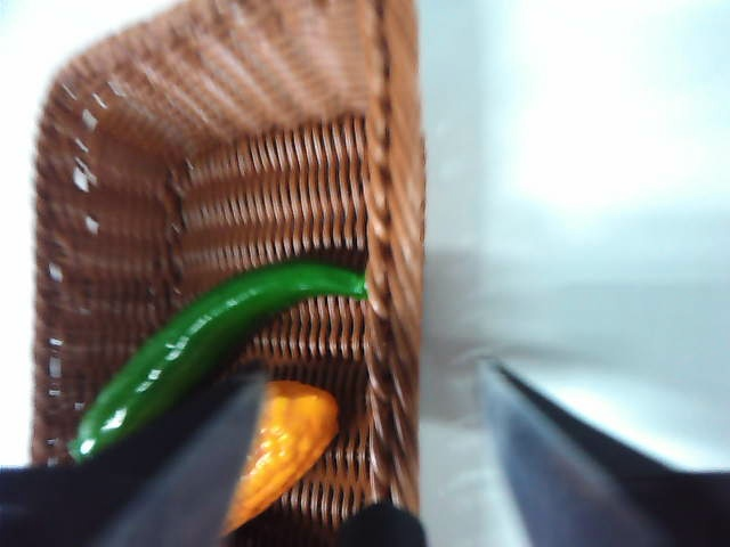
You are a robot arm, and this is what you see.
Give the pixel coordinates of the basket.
(x=228, y=172)
